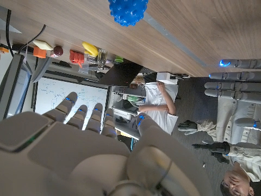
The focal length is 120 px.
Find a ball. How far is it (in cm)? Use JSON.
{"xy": [128, 11], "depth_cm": 17.8}
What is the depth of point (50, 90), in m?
1.723
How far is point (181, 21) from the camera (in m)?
0.264
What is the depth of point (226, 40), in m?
0.310
